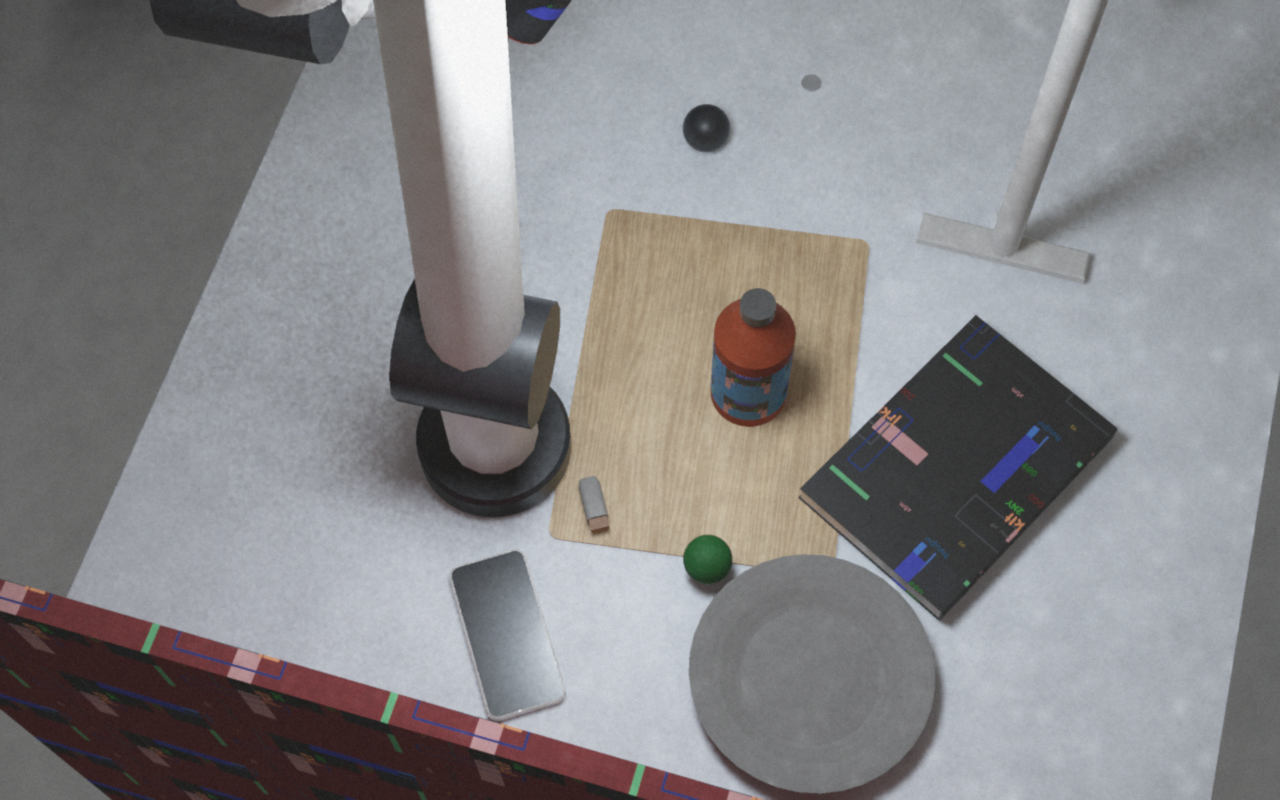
Could you check which is nearer to the camera, the coin @ (811, 83) or the phone @ (507, 635)?
phone
Determine the distance from the phone @ (507, 635) to the point at (745, 401). Measure in cm.
29
Tell me the distance from the camera to the book @ (957, 466). Measure in cm.
159
The coin @ (811, 83) to the book @ (957, 466), how far? Measure in cm.
44
What is the direct line distance between the plate @ (811, 673) and the point at (215, 60)? Measure in cm.
175
